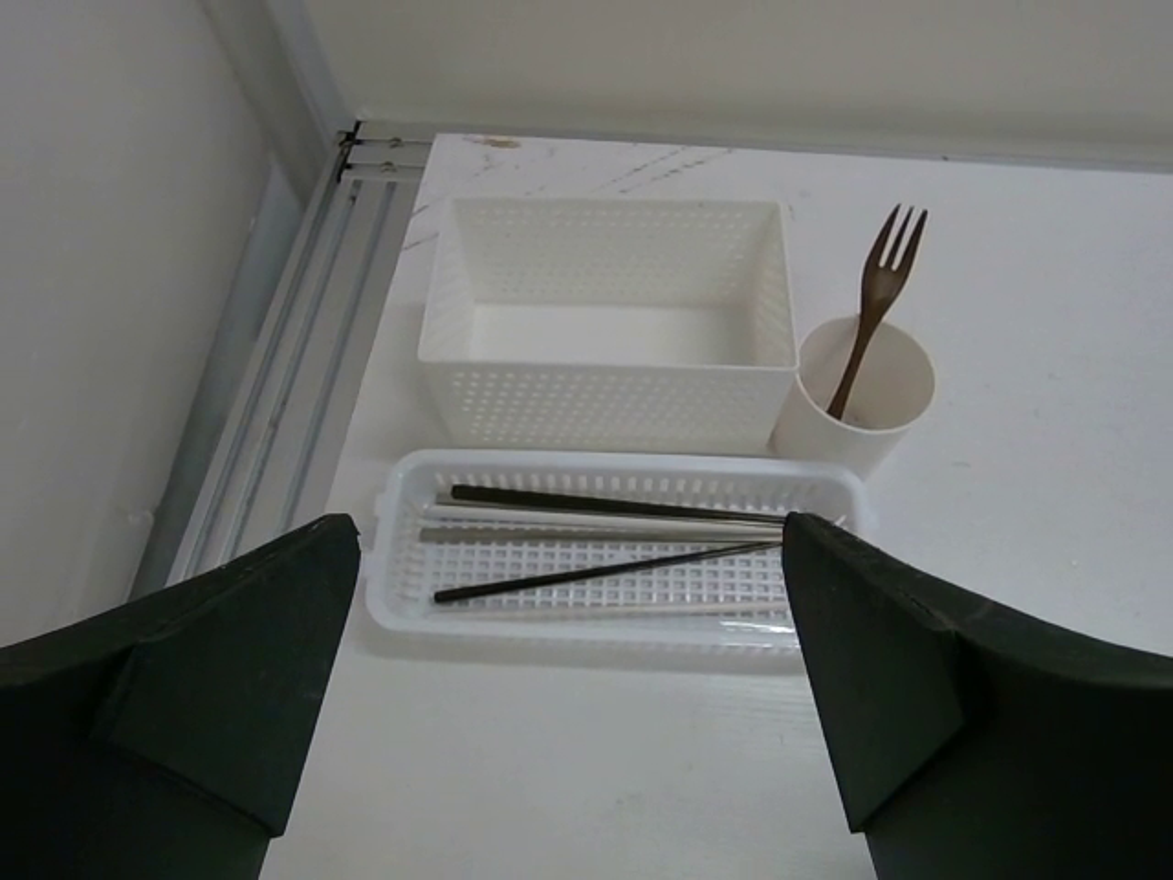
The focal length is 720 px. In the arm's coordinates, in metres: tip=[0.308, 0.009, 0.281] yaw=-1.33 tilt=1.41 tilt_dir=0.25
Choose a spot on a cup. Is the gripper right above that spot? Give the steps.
Cup: at (893, 385)
Spot straight below the gripper: (591, 728)
Gap right in the image ≈ 0.178 m
Gap up in the image ≈ 0.179 m
Image right, in the arm's axes = (cos(yaw), sin(yaw)) = (cos(-1.33), sin(-1.33)) = (0.238, -0.971)
Image up, in the arm's axes = (-sin(yaw), cos(yaw)) = (0.971, 0.238)
Move = gap right × image right + gap up × image up = 0.178 × (0.238, -0.971) + 0.179 × (0.971, 0.238) = (0.216, -0.130) m
New position = tip + move = (0.308, 0.009) + (0.216, -0.130) = (0.524, -0.121) m
Length of the move = √(0.216² + (-0.130)²) = 0.252 m
Lined up (within 0.02 m)? 0.252 ≥ 0.02, so no
